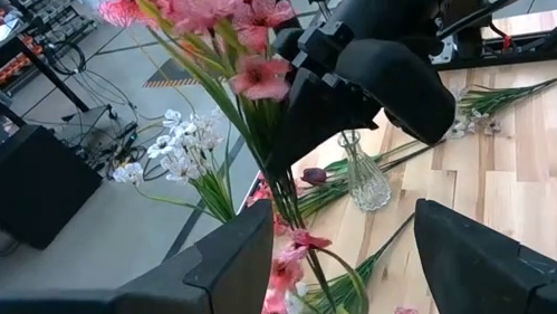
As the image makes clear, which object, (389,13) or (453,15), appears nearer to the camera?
(389,13)

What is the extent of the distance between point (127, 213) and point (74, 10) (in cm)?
458.1

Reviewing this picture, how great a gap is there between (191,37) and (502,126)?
1.929 ft

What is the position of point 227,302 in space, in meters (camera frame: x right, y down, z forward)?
(-0.009, 0.027, 0.068)

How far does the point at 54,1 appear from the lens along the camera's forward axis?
5470mm

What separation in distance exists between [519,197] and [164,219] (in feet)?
6.528

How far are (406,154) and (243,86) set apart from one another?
501mm

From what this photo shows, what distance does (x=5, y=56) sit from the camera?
9.122 ft

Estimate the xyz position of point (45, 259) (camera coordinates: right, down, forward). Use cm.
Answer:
(-146.0, 64.6, 241.6)

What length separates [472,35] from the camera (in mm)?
697

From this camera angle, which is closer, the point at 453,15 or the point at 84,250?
the point at 453,15

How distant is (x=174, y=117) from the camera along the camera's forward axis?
0.461 m

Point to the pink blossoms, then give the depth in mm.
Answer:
[231,13], 197 mm

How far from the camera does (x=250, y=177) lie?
210.6cm

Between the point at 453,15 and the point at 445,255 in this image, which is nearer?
the point at 445,255

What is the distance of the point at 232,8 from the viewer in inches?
7.71

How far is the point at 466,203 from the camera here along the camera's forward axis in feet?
1.744

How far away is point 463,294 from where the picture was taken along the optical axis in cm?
7.6
